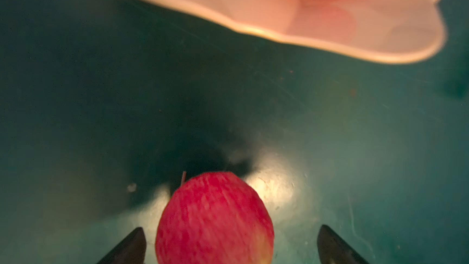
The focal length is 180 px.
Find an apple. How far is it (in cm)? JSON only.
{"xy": [214, 224], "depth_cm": 8.1}
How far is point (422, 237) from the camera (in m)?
0.186
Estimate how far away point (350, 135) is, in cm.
14.5
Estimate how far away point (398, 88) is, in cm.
14.8
